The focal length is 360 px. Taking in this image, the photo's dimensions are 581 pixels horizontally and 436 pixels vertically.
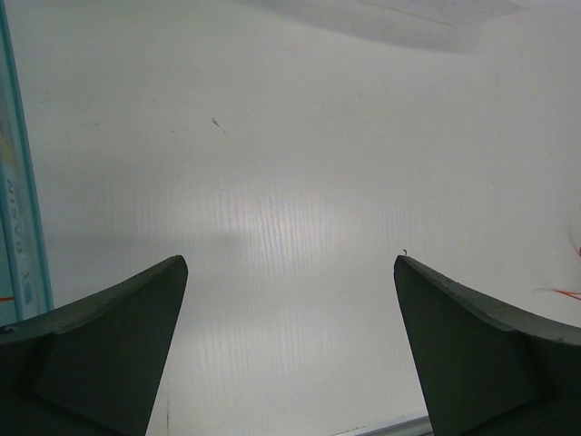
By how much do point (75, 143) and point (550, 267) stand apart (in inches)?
18.50

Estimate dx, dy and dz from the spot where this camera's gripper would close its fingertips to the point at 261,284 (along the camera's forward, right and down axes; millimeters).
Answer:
(143, -14, 28)

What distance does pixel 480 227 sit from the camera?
35.3 cm

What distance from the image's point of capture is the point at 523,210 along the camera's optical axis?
369mm

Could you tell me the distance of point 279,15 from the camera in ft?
0.964

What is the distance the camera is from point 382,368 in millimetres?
326

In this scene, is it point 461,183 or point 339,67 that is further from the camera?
point 461,183

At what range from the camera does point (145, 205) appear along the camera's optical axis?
266 millimetres

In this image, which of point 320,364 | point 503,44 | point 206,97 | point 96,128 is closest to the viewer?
point 96,128

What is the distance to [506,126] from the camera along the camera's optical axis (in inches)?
14.57

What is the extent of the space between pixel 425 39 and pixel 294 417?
370mm

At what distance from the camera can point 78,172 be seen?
25.3 cm

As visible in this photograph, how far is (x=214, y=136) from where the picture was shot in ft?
0.917

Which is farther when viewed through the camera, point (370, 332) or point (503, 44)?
point (503, 44)

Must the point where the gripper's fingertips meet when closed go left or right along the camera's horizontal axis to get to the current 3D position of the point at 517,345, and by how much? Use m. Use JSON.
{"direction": "right", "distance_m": 0.048}

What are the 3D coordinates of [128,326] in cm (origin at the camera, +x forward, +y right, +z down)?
(10.1, -4.3, 2.7)

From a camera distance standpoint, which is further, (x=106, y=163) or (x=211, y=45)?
(x=211, y=45)

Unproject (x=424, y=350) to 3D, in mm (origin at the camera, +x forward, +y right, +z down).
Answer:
(117, 48, 40)

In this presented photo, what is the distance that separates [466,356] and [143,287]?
0.093 m

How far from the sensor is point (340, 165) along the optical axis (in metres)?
0.311

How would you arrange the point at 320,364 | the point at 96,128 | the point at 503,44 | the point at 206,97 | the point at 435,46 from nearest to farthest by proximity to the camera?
the point at 96,128
the point at 206,97
the point at 320,364
the point at 435,46
the point at 503,44

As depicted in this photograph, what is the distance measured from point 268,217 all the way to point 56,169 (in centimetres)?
15.5

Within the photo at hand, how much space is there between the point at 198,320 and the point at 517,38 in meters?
0.440

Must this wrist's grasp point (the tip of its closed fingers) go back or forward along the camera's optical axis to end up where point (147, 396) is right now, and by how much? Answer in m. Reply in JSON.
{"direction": "back", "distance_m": 0.035}

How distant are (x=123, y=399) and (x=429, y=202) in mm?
312

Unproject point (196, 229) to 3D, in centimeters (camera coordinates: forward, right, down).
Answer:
(27.7, -6.5, 0.0)

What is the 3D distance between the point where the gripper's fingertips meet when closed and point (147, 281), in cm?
5.3
